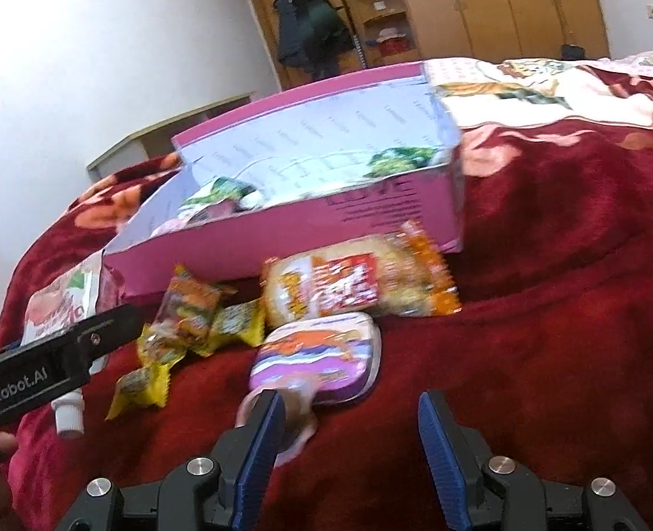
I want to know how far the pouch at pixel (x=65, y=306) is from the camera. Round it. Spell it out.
Fifteen centimetres.
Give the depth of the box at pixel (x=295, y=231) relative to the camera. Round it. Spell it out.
Nineteen centimetres.
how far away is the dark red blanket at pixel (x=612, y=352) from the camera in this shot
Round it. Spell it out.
Nine centimetres.
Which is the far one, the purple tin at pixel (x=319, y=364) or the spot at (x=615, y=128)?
The spot at (x=615, y=128).
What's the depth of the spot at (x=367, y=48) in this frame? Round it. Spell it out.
Two hundred eighty-two centimetres.
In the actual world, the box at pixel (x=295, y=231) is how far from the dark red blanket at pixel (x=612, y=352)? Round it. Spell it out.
Sixteen centimetres.
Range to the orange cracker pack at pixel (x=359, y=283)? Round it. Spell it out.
Seventeen centimetres.
